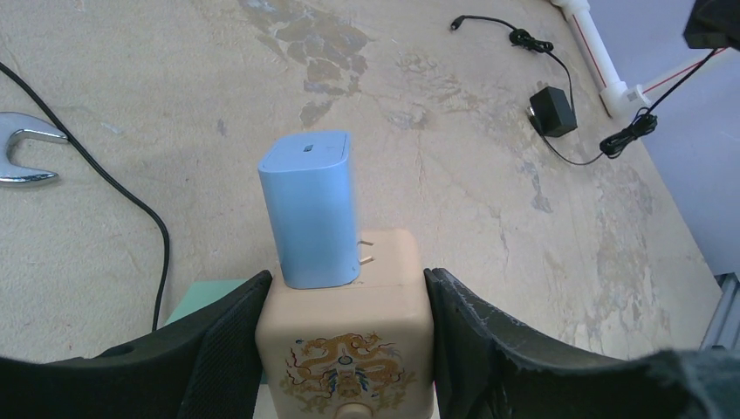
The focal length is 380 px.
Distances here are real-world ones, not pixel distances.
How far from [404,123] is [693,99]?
0.545 meters

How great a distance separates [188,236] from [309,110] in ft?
0.379

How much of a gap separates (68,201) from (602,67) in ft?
2.097

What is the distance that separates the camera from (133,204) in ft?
0.583

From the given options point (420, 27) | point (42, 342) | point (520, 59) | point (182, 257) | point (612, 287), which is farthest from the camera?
point (520, 59)

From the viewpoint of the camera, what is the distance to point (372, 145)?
0.900ft

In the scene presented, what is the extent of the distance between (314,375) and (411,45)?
1.008ft

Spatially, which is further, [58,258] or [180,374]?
[58,258]

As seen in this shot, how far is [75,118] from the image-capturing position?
176 millimetres

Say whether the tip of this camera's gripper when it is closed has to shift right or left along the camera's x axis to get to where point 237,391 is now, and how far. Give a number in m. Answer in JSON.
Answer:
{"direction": "left", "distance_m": 0.030}

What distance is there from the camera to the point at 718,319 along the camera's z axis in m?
0.517

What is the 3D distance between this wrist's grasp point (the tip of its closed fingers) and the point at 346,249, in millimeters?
33

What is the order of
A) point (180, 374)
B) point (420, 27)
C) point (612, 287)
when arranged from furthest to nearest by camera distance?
point (612, 287) → point (420, 27) → point (180, 374)

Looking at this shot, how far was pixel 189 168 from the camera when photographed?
0.198 meters

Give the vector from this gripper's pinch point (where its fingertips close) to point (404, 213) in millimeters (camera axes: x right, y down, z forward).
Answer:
(28, -24, 121)

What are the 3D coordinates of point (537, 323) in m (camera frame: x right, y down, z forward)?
(0.135, 0.092, 0.310)

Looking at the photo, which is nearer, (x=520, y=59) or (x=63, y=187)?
(x=63, y=187)

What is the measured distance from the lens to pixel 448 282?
12.6cm

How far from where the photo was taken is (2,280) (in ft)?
0.476

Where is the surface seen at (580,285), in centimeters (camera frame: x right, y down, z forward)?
(20.0, 7.1, 36.4)

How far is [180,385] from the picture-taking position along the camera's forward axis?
0.069 meters

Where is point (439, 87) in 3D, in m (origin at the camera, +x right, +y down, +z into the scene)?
(0.058, -0.114, 0.342)

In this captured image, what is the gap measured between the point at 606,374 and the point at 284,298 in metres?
0.093

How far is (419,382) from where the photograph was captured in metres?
0.117

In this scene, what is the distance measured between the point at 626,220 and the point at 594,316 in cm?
17.5

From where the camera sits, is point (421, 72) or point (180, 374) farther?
point (421, 72)

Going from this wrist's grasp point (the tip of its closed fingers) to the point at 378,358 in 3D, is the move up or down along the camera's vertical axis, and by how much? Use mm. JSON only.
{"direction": "down", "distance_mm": 20}
